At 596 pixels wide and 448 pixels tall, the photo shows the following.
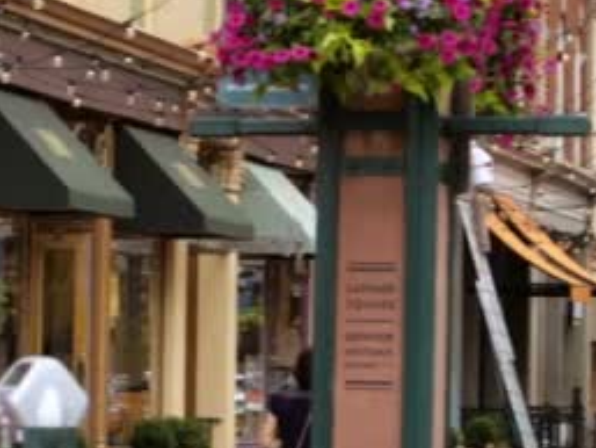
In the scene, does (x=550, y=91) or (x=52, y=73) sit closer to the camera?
(x=52, y=73)

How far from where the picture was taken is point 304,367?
689 inches

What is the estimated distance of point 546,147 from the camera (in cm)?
4509

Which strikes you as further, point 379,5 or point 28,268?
point 28,268

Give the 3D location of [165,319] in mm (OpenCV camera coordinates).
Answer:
(-1406, 1011, 27766)

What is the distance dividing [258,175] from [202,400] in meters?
2.87

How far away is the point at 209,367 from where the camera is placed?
29243 millimetres

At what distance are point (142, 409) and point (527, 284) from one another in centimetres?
1652

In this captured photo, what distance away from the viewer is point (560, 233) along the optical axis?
46013mm

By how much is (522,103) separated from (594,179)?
37834 mm

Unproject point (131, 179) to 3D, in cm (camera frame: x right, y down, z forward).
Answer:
(-166, -44, 2589)

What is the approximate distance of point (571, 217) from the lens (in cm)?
4776

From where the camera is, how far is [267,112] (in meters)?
13.0

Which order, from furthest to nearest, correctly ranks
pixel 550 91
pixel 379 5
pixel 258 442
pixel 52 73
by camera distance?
pixel 550 91 > pixel 258 442 > pixel 52 73 > pixel 379 5

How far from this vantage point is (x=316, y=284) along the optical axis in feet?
39.9

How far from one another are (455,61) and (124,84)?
14253 millimetres

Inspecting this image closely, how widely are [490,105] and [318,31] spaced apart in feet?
4.24

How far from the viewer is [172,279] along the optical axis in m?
27.8

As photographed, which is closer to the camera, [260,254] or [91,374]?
[91,374]

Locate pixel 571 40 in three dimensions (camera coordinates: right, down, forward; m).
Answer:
(5.05, -3.38, 48.15)

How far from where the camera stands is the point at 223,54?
11.7 metres

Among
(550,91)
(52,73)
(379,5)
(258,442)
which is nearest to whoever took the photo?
(379,5)

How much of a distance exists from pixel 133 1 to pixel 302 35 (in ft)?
48.6
